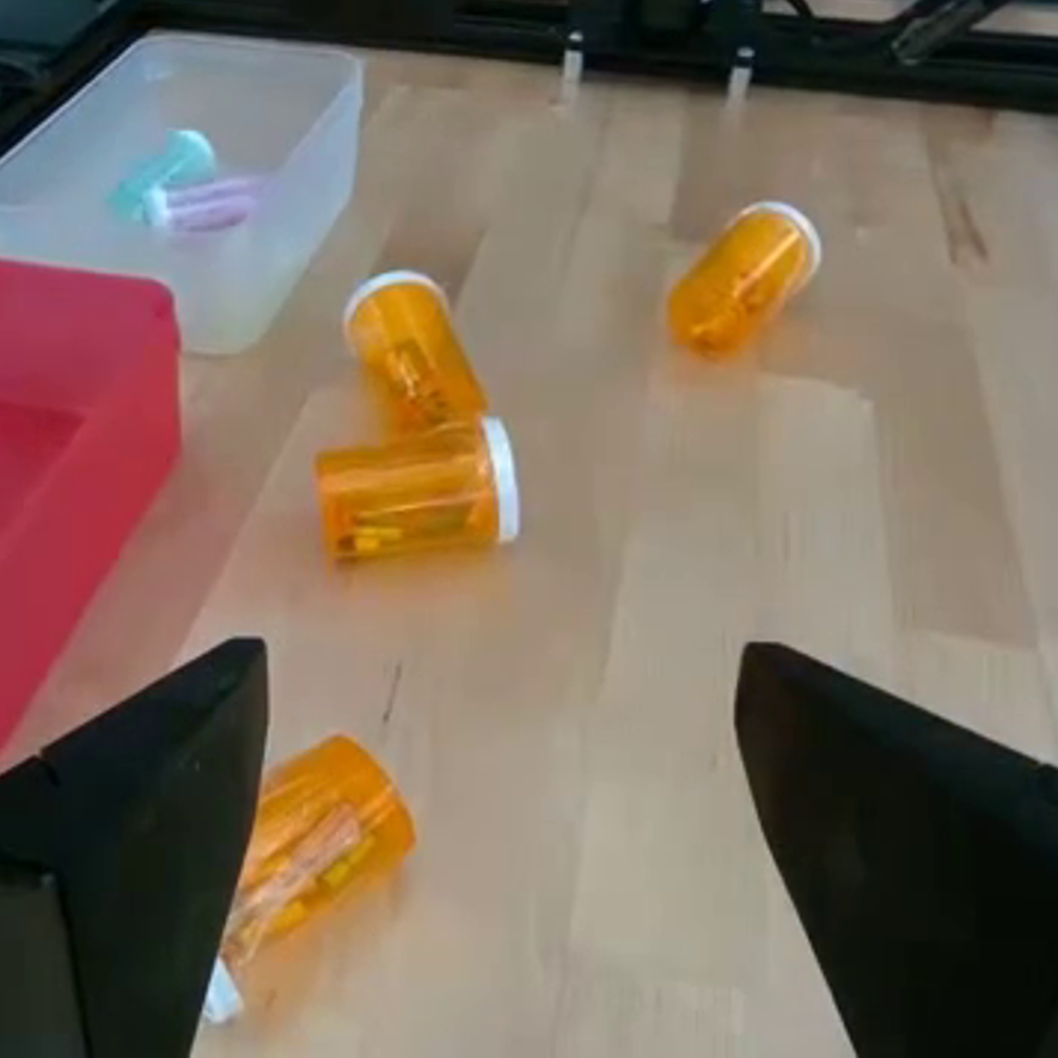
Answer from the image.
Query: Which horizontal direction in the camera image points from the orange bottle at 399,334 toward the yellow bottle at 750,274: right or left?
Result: right
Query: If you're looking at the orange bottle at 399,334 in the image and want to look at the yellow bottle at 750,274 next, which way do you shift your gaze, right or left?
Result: right
